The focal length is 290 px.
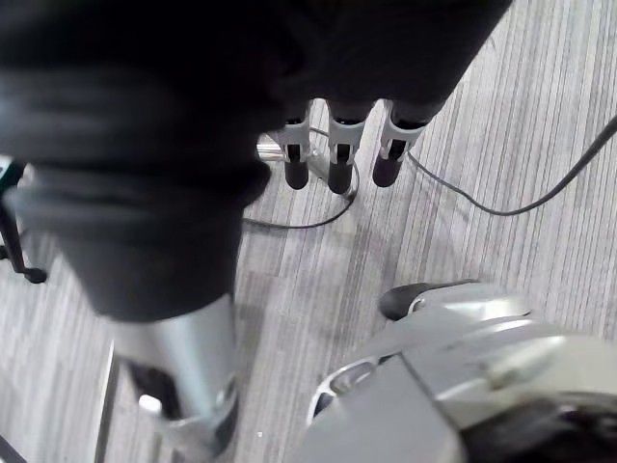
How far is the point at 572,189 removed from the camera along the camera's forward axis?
0.50 metres

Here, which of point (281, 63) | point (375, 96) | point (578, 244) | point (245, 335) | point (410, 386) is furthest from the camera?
point (245, 335)

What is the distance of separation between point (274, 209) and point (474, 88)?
47.6 cm

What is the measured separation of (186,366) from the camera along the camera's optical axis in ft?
0.23

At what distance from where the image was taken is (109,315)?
0.215 ft

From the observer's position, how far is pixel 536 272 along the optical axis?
1.650 ft

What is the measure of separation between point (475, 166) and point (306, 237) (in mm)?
360

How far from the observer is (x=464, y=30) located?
0.199 ft

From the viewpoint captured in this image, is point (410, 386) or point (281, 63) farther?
point (410, 386)

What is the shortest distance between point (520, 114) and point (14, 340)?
1551mm

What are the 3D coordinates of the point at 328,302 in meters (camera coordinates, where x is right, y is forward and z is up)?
(0.057, 0.620, -0.131)

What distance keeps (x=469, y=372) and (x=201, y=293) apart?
0.14 metres

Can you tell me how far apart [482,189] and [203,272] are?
612mm

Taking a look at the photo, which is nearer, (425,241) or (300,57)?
(300,57)

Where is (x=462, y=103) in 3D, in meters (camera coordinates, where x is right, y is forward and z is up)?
(0.317, 0.582, 0.269)

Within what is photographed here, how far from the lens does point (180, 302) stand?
67 mm

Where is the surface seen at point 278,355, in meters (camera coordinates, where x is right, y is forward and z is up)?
(-0.051, 0.644, -0.252)

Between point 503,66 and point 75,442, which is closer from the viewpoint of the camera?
point 503,66

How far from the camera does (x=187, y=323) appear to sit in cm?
6.9

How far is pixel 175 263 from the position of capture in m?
0.06

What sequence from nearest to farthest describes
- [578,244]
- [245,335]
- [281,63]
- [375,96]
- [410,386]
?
[281,63]
[375,96]
[410,386]
[578,244]
[245,335]

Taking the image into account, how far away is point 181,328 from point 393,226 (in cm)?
57.1

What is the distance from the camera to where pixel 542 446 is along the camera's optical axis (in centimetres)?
10.4
